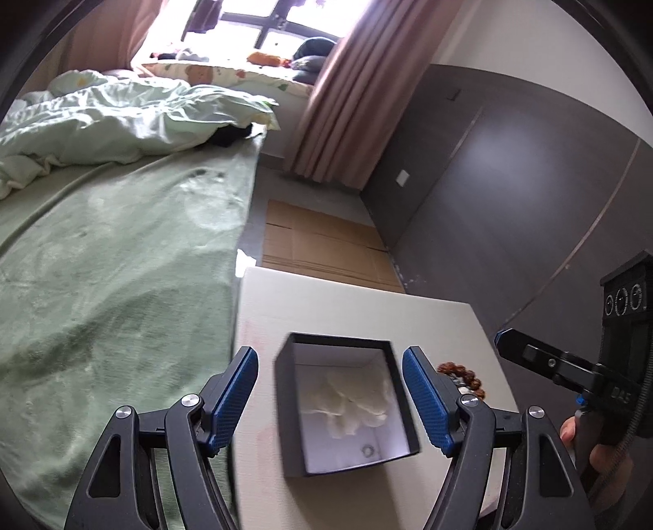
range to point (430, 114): 43.7 in.
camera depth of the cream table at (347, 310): 12.7 in.
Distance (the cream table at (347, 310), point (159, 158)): 19.7 in.
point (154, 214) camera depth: 11.8 in.
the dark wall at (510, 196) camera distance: 26.8 in.
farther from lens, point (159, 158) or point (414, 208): Point (414, 208).
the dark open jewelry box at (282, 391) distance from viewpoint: 7.6 in.
